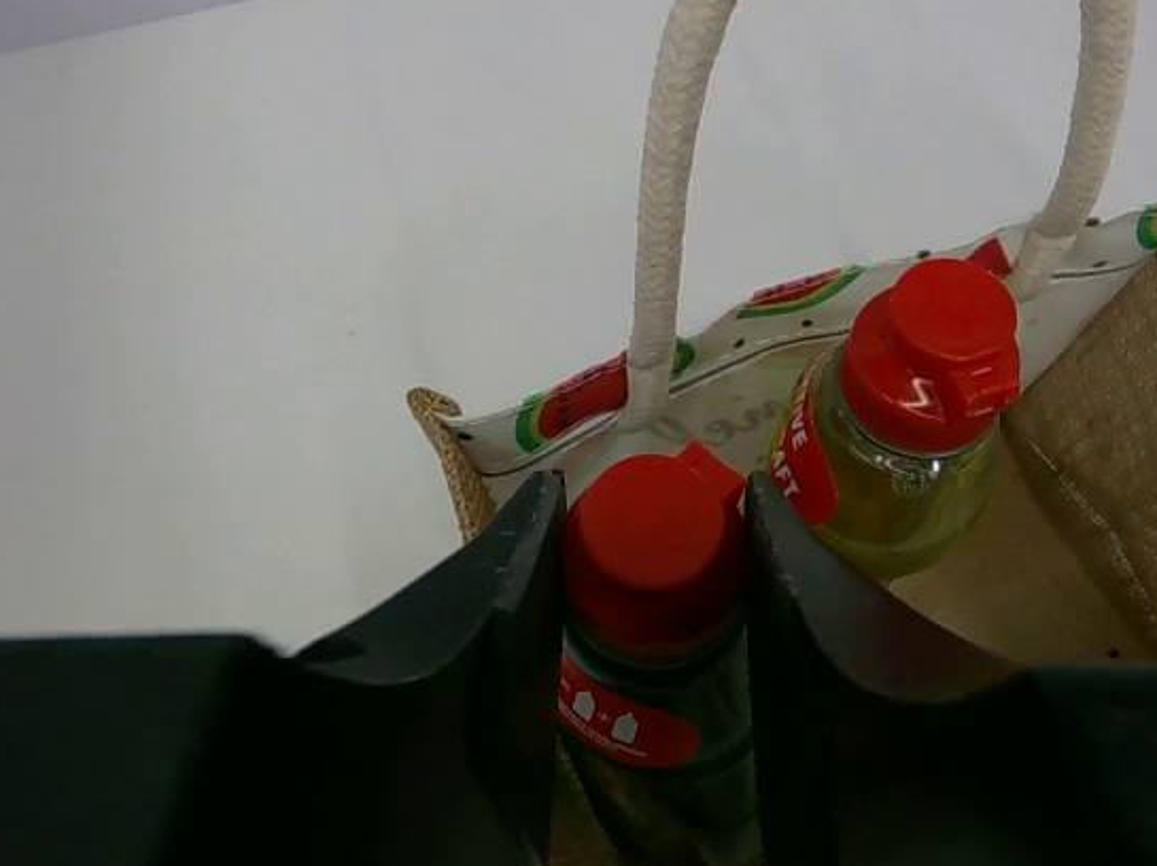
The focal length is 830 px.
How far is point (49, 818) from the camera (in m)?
0.031
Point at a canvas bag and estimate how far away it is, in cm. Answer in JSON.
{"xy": [1147, 529], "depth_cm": 25.6}
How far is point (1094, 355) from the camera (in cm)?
26.3
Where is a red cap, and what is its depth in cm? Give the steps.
Pixel: (928, 370)
Endpoints: (865, 428), (1005, 288)
Size in pixels = √((1005 − 865)² + (428 − 288)²) = 198 px
Physical size ≈ 3.3 cm
Distance = focal length × physical size ÷ size in pixels = 830 × 3.3 ÷ 198 = 13.8 cm
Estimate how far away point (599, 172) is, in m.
0.421
